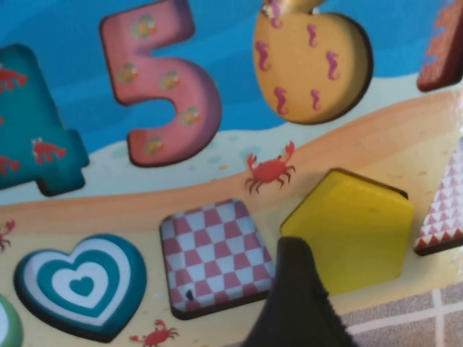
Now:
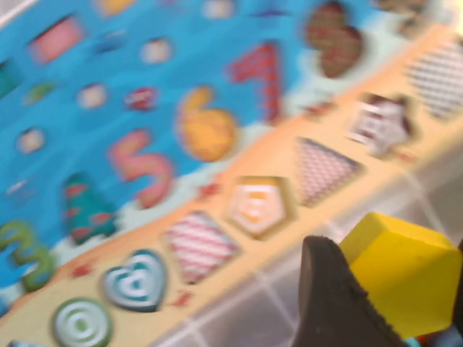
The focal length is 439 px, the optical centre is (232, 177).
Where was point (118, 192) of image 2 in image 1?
[96, 117]
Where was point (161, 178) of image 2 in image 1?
[187, 118]
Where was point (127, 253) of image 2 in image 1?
[82, 232]
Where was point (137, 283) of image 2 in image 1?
[82, 283]
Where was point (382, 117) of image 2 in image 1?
out of view
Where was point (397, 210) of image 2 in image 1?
out of view
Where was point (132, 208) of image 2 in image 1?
[113, 156]
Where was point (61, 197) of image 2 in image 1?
out of view
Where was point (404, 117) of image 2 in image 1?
out of view
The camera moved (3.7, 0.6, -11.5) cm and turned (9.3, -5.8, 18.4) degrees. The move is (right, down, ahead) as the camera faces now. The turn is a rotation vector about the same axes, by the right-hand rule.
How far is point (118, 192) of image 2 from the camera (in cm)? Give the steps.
Match in image 1: (96, 117)
Lens distortion: small
Corrected for the turn = (96, 117) rotated by (-9.3, 5.8, -18.4) degrees = (143, 226)
Parallax in y = 226 − 192 = 34 px
Pixels from centre = 226 − 177 = 49 px
Depth = (focal length × move down − pixels from centre × move ahead) / parallax = (439 × 0.6 − 49 × (-11.5)) / 34 = (263.4 − (-563.5)) / 34 = 826.9 / 34 = 24.3 cm
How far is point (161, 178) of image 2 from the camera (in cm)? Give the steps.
Match in image 1: (187, 118)
Lens distortion: small
Corrected for the turn = (187, 118) rotated by (-9.3, 5.8, -18.4) degrees = (226, 199)
Parallax in x = 226 − 161 = 65 px
Pixels from centre = 226 − 232 = -6 px
Depth = (focal length × move right − pixels from centre × move ahead) / parallax = (439 × 3.7 − (-6) × (-11.5)) / 65 = (1624.3 − 69) / 65 = 1555.3 / 65 = 23.9 cm
